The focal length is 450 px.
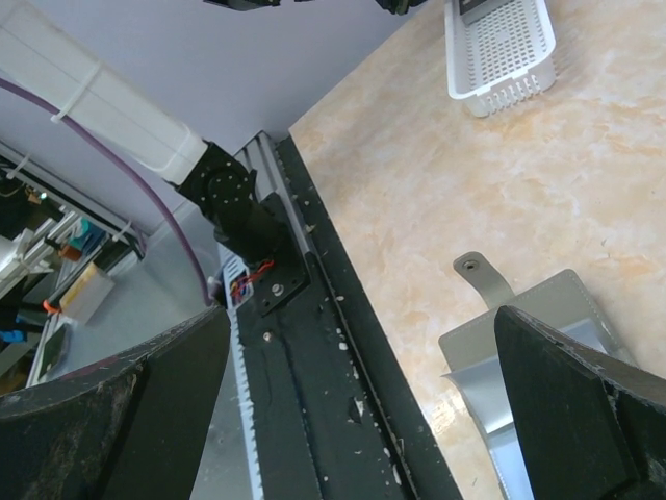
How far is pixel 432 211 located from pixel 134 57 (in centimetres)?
52.3

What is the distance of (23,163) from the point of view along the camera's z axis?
71.6 centimetres

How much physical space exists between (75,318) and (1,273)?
0.59 meters

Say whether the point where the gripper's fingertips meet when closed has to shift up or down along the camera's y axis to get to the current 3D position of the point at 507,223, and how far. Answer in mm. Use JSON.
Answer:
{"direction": "up", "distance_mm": 44}

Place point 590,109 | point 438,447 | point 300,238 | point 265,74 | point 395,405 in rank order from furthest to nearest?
point 265,74 > point 300,238 > point 590,109 > point 395,405 > point 438,447

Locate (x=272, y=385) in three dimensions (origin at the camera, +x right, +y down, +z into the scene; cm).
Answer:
(-5.7, 12.9, 43.2)

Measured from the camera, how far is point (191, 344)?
0.391 ft

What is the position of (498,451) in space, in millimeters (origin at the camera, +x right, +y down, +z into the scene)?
(100, 122, 262)

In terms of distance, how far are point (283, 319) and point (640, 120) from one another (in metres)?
0.37

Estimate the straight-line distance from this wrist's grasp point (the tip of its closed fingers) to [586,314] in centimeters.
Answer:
18.6

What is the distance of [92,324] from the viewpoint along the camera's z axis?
785mm

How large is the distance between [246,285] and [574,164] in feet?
1.25

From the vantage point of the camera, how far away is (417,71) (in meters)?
0.58

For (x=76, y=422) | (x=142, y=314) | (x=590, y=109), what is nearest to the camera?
(x=76, y=422)

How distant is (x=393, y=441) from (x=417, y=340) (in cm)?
7.9

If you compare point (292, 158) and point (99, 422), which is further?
point (292, 158)

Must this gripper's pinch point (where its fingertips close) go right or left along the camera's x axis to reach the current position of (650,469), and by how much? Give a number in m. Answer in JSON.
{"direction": "right", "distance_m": 0.038}

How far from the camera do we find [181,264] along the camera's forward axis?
2.322ft

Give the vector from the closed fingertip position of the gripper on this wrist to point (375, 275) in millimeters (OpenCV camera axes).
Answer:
(32, 3, 284)

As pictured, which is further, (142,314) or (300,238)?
(142,314)

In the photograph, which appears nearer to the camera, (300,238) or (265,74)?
(300,238)

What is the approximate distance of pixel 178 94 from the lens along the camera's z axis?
72.8 centimetres

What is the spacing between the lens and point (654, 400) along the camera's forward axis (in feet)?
0.22

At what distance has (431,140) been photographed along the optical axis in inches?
19.25

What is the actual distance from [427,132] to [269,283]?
0.25 m

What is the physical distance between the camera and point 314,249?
530mm

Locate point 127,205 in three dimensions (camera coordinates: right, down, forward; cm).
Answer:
(-35.6, -7.7, 81.8)
